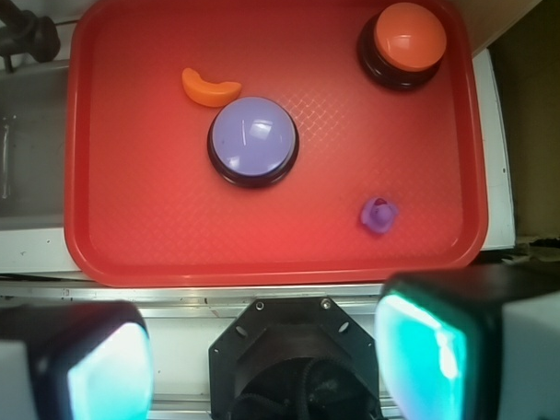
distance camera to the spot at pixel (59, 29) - 297 mm
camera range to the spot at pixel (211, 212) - 290 mm
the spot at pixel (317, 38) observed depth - 308 mm
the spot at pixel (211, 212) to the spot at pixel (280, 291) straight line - 99 mm
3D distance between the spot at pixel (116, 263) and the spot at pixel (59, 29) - 263 mm
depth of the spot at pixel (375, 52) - 286 mm
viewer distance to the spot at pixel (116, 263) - 283 mm
